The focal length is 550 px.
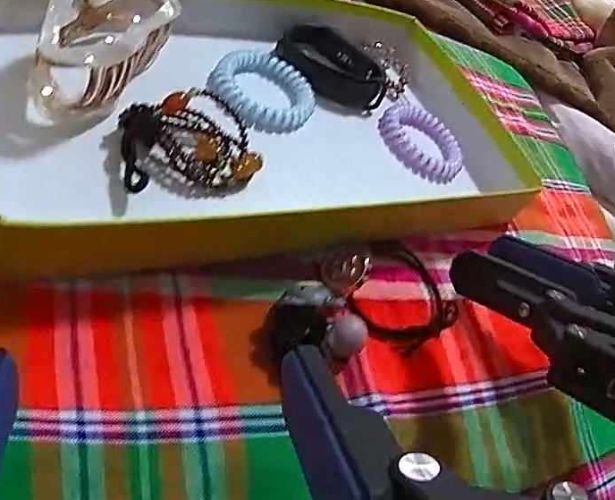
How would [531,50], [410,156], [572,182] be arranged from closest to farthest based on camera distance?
[410,156] < [572,182] < [531,50]

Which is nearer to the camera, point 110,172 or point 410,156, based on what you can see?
point 110,172

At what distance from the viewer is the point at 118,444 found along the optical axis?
14.7 cm

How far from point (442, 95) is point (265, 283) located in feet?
0.669

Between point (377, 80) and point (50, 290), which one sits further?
point (377, 80)

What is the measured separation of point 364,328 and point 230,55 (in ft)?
0.499

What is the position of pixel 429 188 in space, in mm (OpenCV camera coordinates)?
(67, -32, 291)

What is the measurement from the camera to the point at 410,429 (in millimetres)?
200

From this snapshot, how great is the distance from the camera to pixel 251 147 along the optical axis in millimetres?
243

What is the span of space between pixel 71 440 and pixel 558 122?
2.091 ft

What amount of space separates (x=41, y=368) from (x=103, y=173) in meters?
0.083

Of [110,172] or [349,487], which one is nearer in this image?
[349,487]

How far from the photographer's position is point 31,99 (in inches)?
7.95

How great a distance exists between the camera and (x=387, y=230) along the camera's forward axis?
234mm

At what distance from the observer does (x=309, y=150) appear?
0.856 ft

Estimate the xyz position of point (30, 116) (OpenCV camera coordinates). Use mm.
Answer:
(-110, -54, 197)

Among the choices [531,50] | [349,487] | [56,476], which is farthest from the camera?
[531,50]

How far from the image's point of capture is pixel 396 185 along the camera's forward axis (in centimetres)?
27.7

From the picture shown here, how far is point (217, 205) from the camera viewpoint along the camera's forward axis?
0.704 feet

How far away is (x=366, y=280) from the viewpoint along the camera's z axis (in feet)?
0.745

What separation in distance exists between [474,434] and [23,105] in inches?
9.12

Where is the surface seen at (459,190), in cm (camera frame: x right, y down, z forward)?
(8.8, -3.2, 30.6)

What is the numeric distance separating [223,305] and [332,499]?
0.117m
